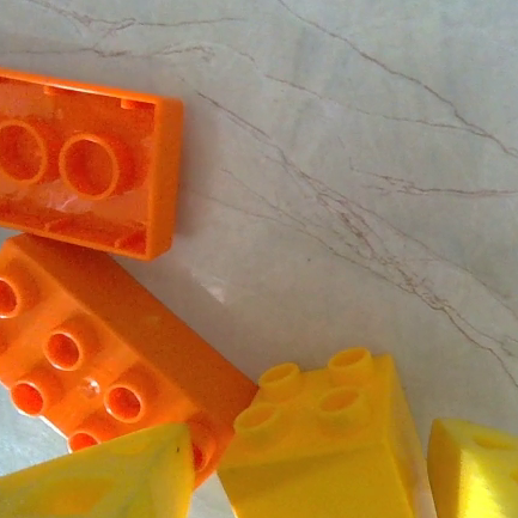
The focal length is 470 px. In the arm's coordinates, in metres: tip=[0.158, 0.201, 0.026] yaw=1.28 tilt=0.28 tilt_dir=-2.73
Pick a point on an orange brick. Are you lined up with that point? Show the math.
Orange brick: pixel (44, 158)
Spot straight below the gripper: (309, 444)
Error right in the image ≈ -0.052 m
Error up in the image ≈ 0.055 m
Image right, in the arm's axes = (cos(yaw), sin(yaw)) = (cos(1.28), sin(1.28)) = (0.287, 0.958)
Image up, in the arm's axes = (-sin(yaw), cos(yaw)) = (-0.958, 0.287)
Move = error right × image right + error up × image up = -0.052 × (0.287, 0.958) + 0.055 × (-0.958, 0.287) = (-0.068, -0.034) m
Goal = tip + move = (0.158, 0.201) + (-0.068, -0.034) = (0.090, 0.167) m
Length of the move = √((-0.068)² + (-0.034)²) = 0.076 m
Lined up (within 0.02 m)? 0.076 ≥ 0.02, so no
